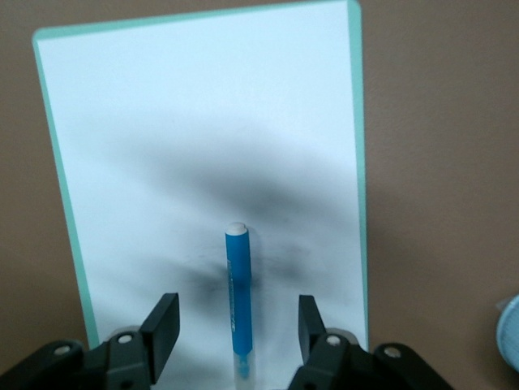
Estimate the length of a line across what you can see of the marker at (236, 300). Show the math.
Real size ≈ 1.5 cm
Endpoints: (229, 301), (250, 300)
Apparent size = √((250 − 229)² + (301 − 300)²) = 21 px
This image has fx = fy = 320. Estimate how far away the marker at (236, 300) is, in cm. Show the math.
Depth = focal length × real size ÷ apparent size = 320 × 1.5 ÷ 21 = 22.9 cm
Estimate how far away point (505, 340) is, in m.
0.23
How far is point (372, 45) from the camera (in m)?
0.21
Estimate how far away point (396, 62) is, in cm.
20.7
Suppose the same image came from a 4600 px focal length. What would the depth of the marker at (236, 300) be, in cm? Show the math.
Depth = focal length × real size ÷ apparent size = 4600 × 1.5 ÷ 21 = 328.6 cm
